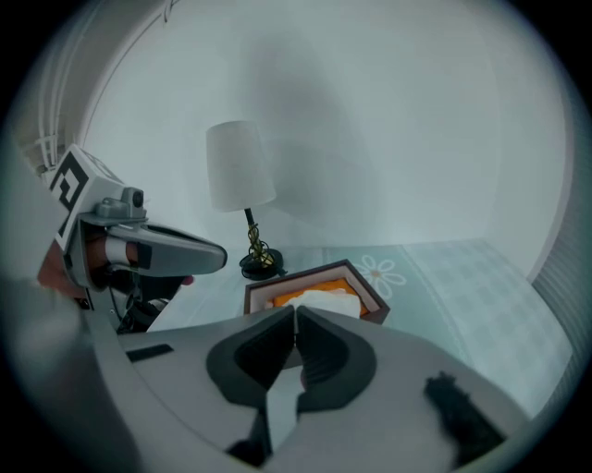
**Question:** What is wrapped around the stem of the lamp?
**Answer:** A yellow and black cord is wrapped around the stem of the lamp.

**Question:** What's the distance to the spot at (224, 259) from the camera position? Use centimetres. Format: JSON
**Answer:** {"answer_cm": 13.0}

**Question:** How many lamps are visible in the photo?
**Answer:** There is one lamp visible in the photo.

**Question:** Estimate depth: the spot at (336, 200). Use centimetres. Format: JSON
**Answer:** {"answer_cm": 40.6}

**Question:** How much extra depth does the spot at (331, 139) have over the box at (365, 294)? Use centimetres. Format: JSON
**Answer:** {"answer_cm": 13.1}

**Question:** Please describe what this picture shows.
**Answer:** A fisheye view past dark gripper fingers shows a table with a pale patterned covering, on which a white-shaded lamp stands near an open box holding orange and white material, with another gripper device bearing a black-and-white marker at the left.

